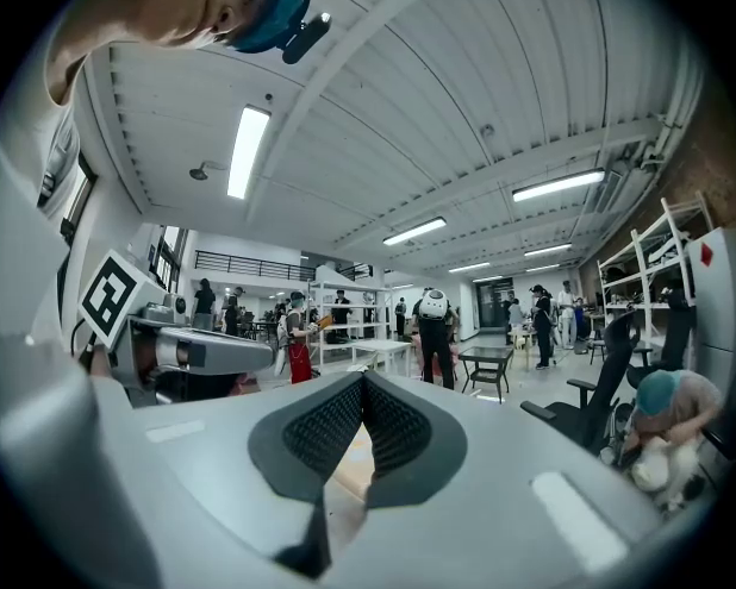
What's the range from the camera to the spot at pixel (x=270, y=189)? [meters] Just the number. 2.1
Looking at this photo, what's the depth of the spot at pixel (x=236, y=204)? [meters] Just the number. 2.3
Calculate the distance from the spot at pixel (x=270, y=189) to the spot at pixel (x=486, y=195). [meters] Just the number. 3.2
which of the spot at pixel (x=486, y=195) and the spot at pixel (x=498, y=146) does the camera see from farther away spot at pixel (x=486, y=195)
I'm checking: the spot at pixel (x=474, y=350) further than 1.8 m from the camera? Write 1 for yes and 0 for no. 1
Out of the spot at pixel (x=487, y=236) and the spot at pixel (x=229, y=199), which one is the farther away? spot at pixel (x=487, y=236)
